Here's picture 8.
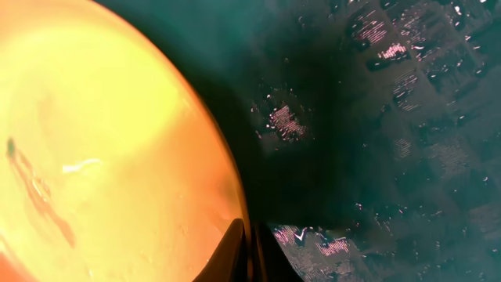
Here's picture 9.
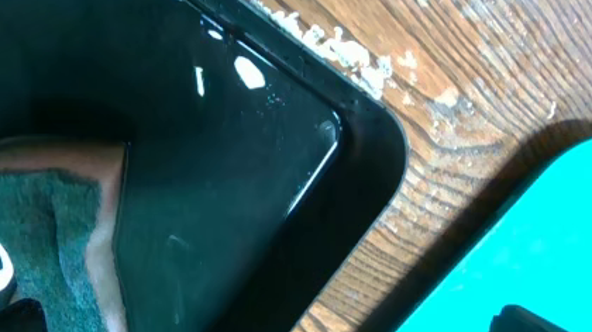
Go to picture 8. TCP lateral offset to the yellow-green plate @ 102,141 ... 61 millimetres to the left
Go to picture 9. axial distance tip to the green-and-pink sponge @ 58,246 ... 55 millimetres
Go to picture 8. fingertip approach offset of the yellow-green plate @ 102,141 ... 23 millimetres
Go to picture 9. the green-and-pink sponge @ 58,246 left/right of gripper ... Left
